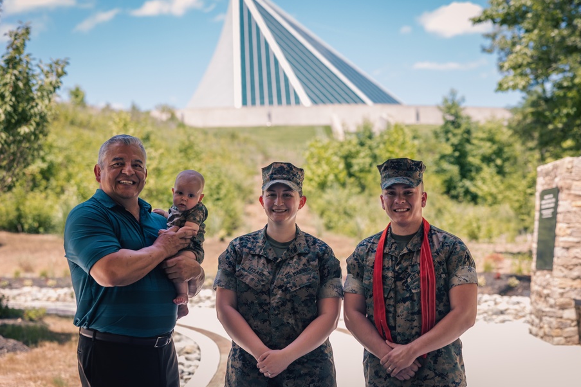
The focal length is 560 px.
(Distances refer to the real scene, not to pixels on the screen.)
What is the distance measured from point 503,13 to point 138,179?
13501mm

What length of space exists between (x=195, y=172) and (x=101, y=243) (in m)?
0.85

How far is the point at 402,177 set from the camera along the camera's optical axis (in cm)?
267

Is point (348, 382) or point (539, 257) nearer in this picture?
point (348, 382)

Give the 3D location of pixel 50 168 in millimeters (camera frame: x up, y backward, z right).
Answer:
(997, -22337, -9415)

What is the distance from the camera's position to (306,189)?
24588mm

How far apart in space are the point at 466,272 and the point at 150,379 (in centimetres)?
148

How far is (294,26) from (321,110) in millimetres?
33204

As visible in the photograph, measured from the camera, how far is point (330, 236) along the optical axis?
722 inches

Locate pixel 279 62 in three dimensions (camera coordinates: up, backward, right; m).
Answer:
(12.78, -55.25, -1.06)

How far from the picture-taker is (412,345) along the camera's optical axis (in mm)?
2461

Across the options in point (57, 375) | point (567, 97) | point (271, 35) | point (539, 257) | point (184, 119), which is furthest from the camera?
point (271, 35)

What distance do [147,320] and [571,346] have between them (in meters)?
6.49

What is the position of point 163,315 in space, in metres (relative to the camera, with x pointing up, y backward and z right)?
(-0.54, -2.51, -0.57)

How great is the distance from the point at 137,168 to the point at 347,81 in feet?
176

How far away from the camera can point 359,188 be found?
983 inches

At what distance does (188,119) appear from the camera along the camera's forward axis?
39150 mm

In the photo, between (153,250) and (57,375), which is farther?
(57,375)

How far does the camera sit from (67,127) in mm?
29289

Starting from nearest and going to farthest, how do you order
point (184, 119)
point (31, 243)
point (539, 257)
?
point (539, 257), point (31, 243), point (184, 119)

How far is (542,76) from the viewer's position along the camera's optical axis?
13.2 metres

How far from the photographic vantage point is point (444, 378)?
2539 mm
